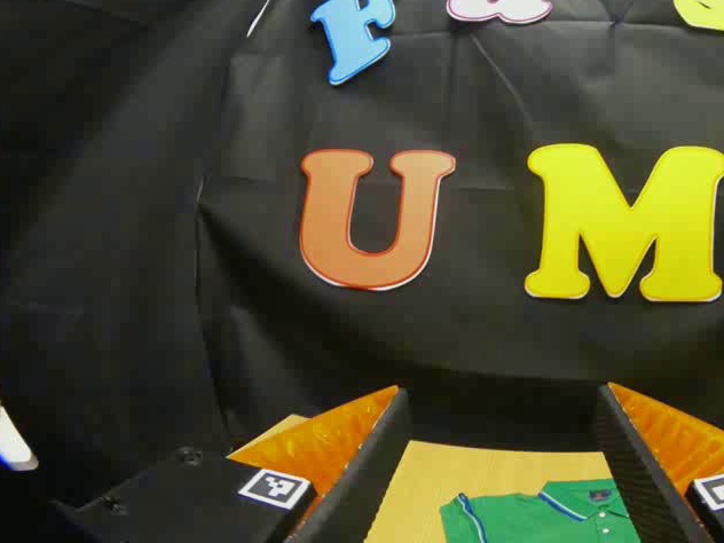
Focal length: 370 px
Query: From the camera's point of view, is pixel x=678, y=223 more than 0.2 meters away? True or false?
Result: true
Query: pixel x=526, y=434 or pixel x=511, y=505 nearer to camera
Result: pixel x=511, y=505
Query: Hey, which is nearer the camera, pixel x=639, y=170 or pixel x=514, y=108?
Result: pixel x=639, y=170
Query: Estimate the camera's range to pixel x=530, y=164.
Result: 0.528 meters
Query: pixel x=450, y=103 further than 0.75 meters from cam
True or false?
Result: false
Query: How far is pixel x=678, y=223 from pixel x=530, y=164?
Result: 0.279 meters
